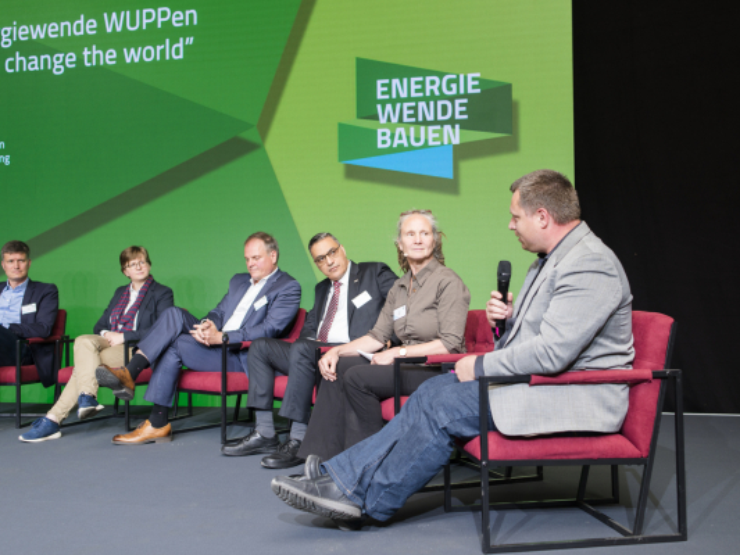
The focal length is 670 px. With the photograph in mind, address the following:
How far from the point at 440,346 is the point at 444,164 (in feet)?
6.56

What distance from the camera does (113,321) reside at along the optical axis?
4.34m

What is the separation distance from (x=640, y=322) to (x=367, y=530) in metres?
1.11

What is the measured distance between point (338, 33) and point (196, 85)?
44.0 inches

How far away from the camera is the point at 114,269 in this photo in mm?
4982

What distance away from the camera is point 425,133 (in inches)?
177

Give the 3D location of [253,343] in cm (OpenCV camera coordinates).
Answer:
(-60, 34, 342)

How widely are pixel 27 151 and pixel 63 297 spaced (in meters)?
1.17

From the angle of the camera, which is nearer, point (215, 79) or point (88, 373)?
point (88, 373)

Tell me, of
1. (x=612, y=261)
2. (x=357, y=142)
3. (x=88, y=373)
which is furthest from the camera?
(x=357, y=142)

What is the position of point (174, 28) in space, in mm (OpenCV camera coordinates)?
(-1457, -1855, 4930)

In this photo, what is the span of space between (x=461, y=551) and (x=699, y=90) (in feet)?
11.8

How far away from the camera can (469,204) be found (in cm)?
446

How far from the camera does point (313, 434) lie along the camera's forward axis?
279 centimetres

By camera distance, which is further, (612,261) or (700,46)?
(700,46)

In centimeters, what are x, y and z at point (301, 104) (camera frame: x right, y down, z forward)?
(-48, -123, 473)

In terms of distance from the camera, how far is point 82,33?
505 centimetres

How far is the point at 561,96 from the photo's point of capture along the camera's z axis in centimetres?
434

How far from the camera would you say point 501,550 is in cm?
195

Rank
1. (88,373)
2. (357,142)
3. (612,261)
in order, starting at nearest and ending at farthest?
(612,261)
(88,373)
(357,142)

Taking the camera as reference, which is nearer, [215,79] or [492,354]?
[492,354]

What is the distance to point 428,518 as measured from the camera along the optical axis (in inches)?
89.7

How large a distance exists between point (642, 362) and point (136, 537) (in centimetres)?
168
